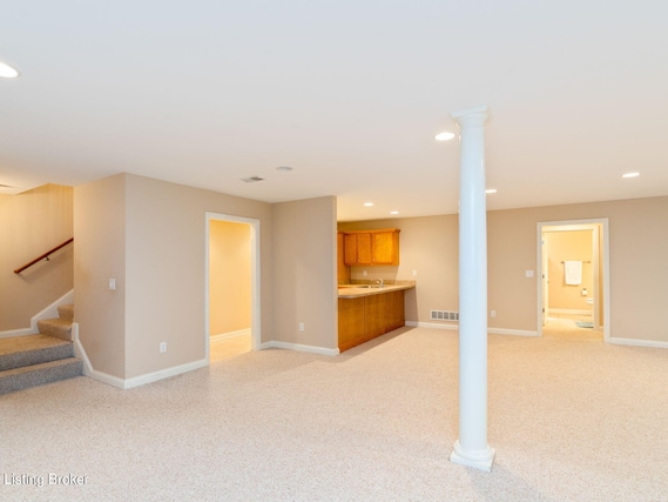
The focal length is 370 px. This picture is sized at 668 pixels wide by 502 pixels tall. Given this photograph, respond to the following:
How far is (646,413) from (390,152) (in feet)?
10.4

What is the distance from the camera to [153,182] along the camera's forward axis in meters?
4.23

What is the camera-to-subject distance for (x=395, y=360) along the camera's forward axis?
5015 millimetres

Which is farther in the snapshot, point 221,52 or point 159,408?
point 159,408

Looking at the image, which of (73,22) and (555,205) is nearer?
(73,22)

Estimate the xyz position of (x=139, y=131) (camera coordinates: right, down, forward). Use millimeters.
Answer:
(-1435, -882, 2742)

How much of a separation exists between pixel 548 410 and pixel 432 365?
62.9 inches

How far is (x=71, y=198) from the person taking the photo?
5.67 meters

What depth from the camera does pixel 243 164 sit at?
365 cm

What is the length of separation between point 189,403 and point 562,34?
3.82 m

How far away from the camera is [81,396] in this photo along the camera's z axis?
370 cm

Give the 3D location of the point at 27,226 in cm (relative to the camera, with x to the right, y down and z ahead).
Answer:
(-435, -35, 528)

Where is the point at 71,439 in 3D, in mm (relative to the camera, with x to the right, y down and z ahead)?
(-1984, 1418, 2806)

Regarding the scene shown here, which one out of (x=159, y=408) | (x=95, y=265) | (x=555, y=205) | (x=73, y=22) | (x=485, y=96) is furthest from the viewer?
(x=555, y=205)

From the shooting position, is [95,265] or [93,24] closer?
[93,24]

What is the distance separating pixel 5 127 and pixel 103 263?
6.12 feet

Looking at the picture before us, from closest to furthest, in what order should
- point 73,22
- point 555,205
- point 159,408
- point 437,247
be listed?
point 73,22, point 159,408, point 555,205, point 437,247

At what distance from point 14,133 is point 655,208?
780cm

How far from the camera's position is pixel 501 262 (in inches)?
268

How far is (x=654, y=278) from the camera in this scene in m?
5.65

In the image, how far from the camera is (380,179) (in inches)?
172

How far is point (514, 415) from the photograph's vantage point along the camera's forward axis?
3.21 meters

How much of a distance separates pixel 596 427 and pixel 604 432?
0.27 ft
